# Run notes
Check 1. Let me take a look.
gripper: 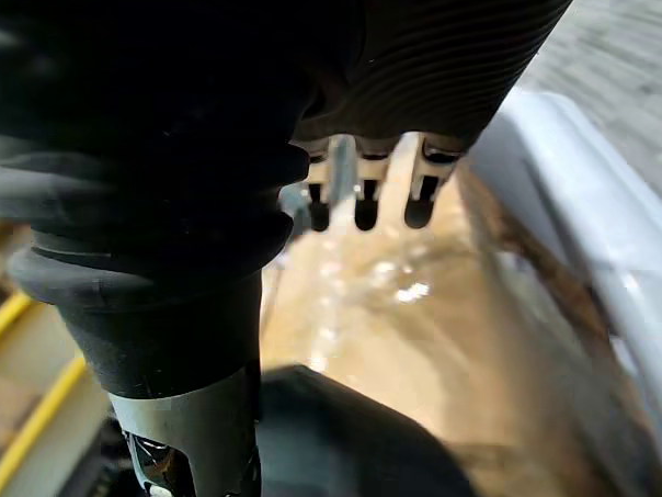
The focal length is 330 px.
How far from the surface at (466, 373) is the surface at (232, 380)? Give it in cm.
10.4 cm
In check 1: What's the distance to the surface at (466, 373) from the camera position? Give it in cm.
13.7 cm
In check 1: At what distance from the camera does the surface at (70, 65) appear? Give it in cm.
3.7 cm
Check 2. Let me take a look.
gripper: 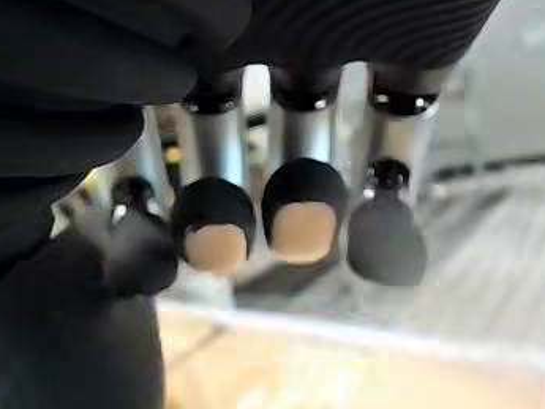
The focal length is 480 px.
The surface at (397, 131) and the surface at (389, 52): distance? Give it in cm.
2.5 cm
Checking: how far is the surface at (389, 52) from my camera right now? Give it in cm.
9.6 cm
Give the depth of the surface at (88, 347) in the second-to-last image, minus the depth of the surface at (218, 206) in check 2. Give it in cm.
-5.3 cm
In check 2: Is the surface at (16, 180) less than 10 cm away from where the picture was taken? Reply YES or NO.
YES
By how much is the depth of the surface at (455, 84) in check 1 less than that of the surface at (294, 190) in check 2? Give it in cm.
3.9 cm
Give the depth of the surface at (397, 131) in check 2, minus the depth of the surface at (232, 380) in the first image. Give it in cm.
4.5 cm
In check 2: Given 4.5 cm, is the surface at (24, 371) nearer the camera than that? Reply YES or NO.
NO
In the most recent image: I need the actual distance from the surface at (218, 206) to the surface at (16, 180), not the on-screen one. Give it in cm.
5.4 cm
